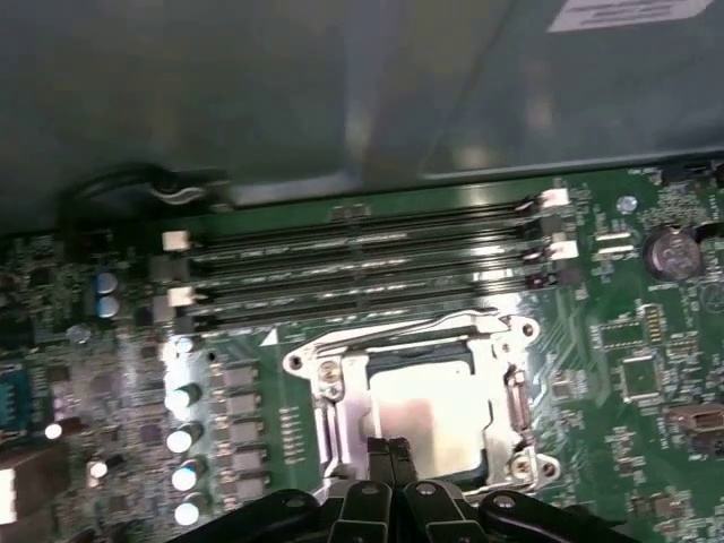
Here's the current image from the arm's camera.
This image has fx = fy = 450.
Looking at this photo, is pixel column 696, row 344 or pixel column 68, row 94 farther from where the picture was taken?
pixel column 696, row 344
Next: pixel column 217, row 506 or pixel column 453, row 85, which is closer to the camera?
pixel column 453, row 85
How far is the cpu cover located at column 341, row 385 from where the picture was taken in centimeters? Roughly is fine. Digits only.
17
